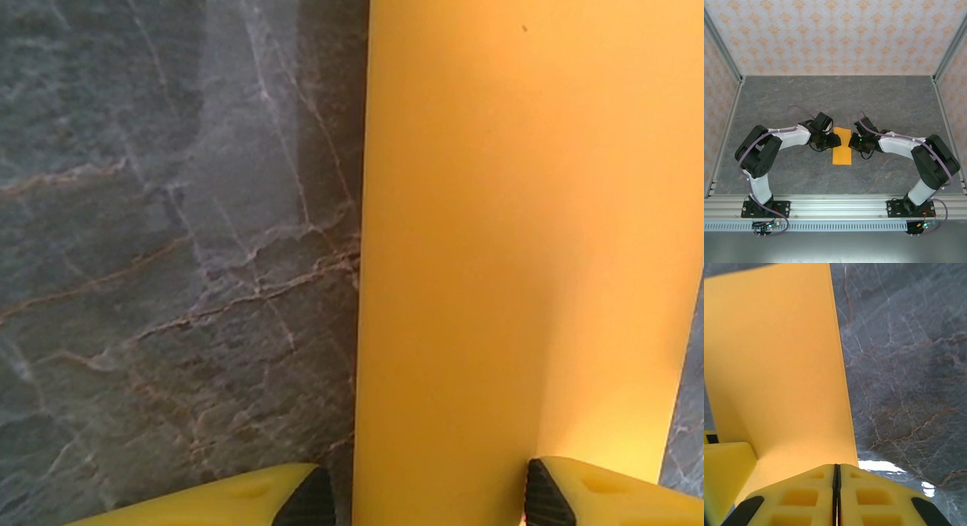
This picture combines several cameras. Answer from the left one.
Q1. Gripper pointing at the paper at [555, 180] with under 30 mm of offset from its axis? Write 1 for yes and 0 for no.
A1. 0

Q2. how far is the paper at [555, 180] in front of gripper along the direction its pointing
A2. 1.3 cm

